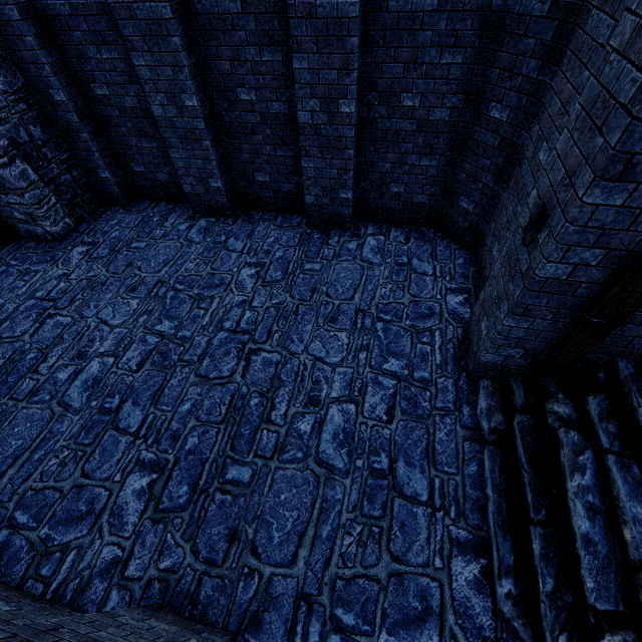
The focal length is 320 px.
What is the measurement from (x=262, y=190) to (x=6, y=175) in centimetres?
457

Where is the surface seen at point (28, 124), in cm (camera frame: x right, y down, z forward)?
(-558, -374, 613)

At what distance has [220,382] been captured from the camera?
4762 mm

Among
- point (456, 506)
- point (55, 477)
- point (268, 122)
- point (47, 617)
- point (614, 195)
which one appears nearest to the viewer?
point (614, 195)

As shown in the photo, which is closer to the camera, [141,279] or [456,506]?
[456,506]

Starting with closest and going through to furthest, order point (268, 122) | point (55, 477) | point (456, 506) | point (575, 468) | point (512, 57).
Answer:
point (575, 468) < point (456, 506) < point (55, 477) < point (512, 57) < point (268, 122)

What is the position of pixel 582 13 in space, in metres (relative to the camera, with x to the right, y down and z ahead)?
(2.84, -3.34, 3.48)

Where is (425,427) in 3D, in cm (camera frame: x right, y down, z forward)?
(138, 141, 423)

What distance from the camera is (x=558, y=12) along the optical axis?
3717 mm

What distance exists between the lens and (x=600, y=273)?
2.84m

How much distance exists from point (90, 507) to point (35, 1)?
786 centimetres

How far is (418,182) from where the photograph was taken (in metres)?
6.17

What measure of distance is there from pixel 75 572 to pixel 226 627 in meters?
1.75

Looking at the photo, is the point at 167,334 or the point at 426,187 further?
the point at 426,187

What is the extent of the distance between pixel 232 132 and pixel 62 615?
23.6 ft

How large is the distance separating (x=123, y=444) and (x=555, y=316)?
212 inches

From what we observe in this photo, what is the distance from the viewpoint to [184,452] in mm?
4148

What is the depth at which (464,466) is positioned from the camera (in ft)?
12.8

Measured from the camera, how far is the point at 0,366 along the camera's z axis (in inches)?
201

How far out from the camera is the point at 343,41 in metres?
4.51

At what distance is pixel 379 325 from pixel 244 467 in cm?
292

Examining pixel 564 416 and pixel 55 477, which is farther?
pixel 55 477

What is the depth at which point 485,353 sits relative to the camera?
13.4 ft
